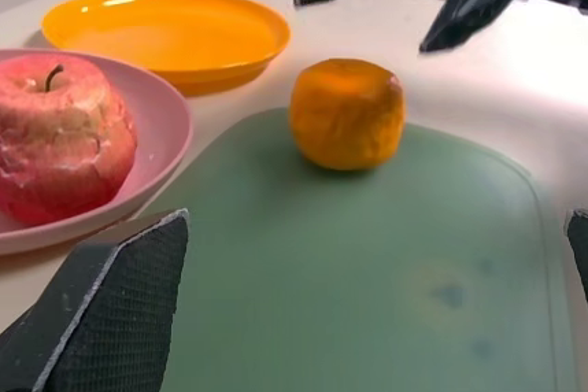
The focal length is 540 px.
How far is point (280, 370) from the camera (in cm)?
21.0
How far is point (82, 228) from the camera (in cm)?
24.2
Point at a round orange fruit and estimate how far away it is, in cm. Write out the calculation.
Location: (348, 103)
Edges: (289, 115), (405, 115)
Size in pixels = 405 − 289 = 116 px
Real size ≈ 6.7 cm
Depth = focal length × real size / size in pixels = 540 × 6.7 / 116 = 31.2 cm
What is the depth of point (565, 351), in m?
0.230
